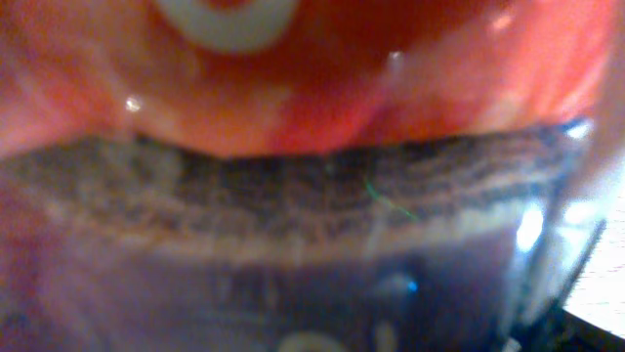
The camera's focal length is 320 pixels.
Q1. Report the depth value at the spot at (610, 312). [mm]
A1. It's 106mm away.

